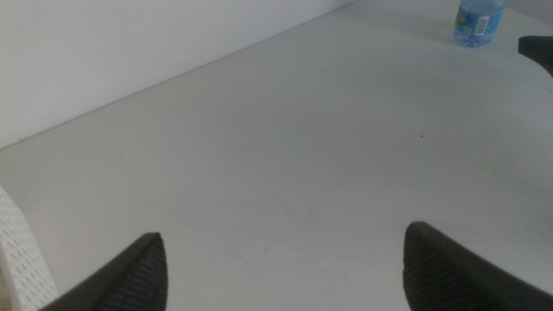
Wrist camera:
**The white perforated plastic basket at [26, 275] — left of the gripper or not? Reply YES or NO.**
YES

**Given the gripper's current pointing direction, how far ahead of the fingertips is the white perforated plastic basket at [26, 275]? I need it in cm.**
19.9 centimeters

